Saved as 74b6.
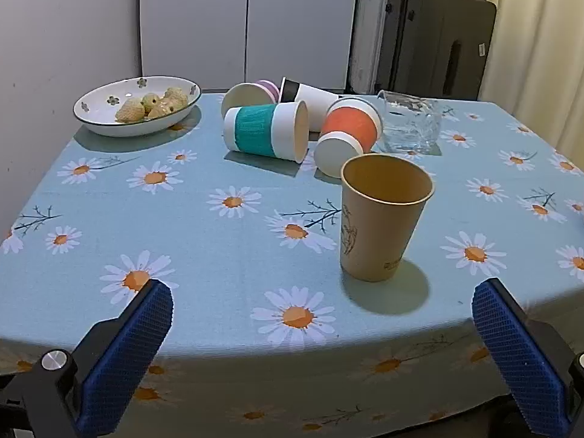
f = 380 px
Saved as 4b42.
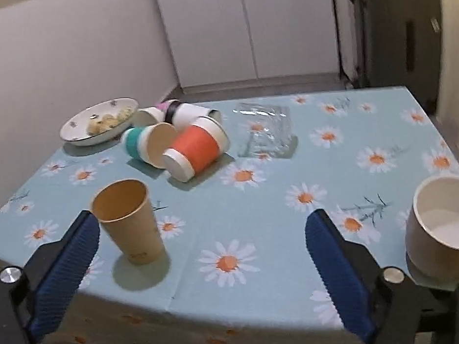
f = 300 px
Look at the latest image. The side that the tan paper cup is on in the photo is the left.
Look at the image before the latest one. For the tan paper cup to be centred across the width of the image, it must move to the left.
